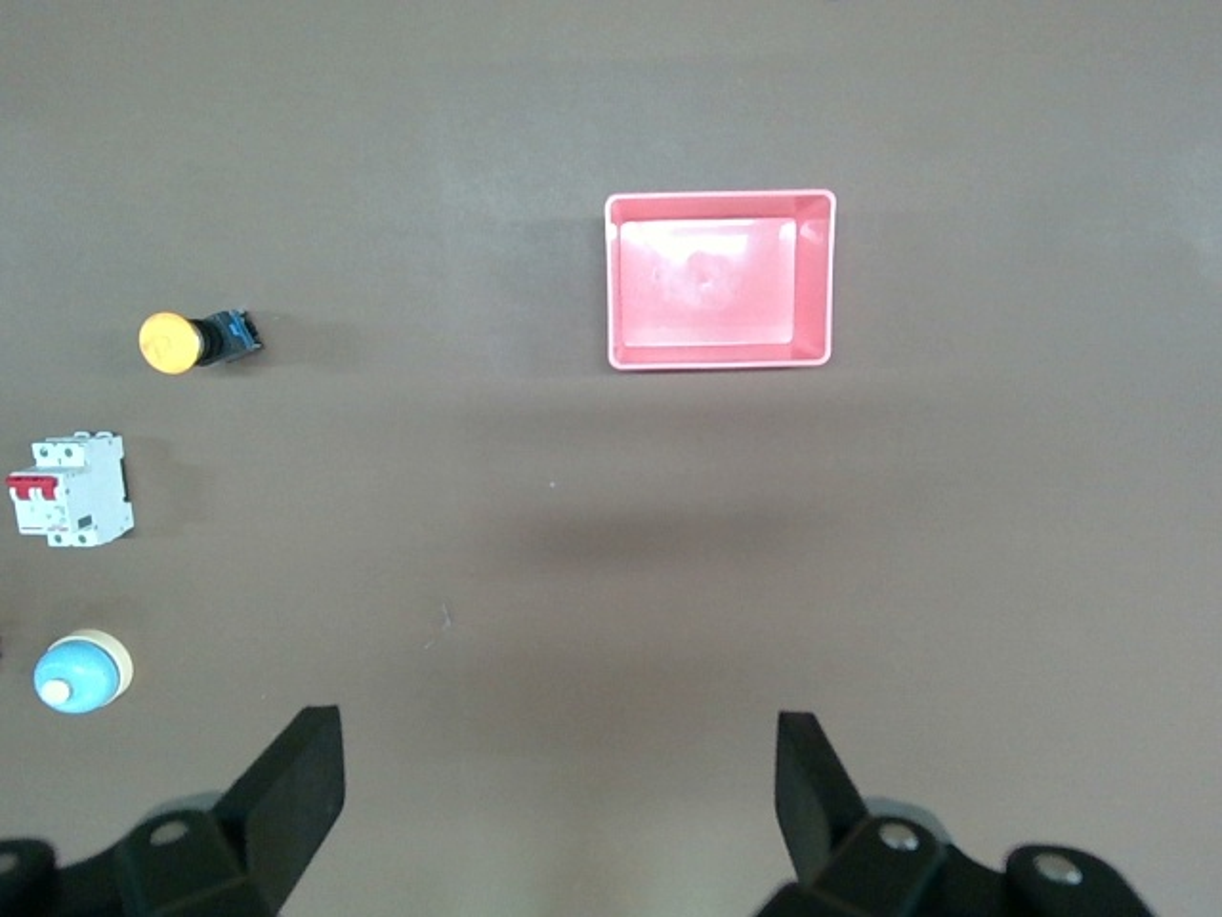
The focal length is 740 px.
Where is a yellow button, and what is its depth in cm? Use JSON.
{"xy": [172, 344], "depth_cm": 47.0}
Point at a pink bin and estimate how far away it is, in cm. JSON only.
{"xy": [718, 277], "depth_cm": 53.5}
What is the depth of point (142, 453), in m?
0.564
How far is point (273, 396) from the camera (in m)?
0.555
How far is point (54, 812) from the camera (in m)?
0.631
